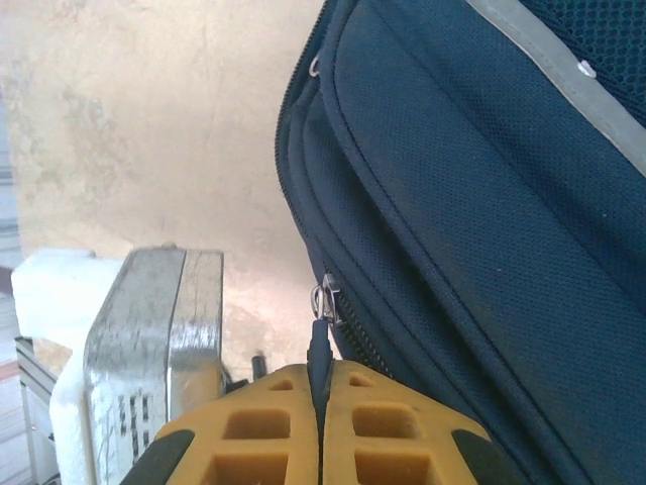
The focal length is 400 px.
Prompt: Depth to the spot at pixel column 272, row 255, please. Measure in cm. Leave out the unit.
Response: 27.5

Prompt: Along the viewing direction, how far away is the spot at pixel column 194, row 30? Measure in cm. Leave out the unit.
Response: 27.9

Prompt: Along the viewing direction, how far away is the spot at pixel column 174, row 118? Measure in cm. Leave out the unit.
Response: 30.7

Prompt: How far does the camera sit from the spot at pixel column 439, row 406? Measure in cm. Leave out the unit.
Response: 7.1

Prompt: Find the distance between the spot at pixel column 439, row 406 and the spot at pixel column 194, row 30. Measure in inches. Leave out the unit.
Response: 11.6

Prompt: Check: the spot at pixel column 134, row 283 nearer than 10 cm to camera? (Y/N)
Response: Y

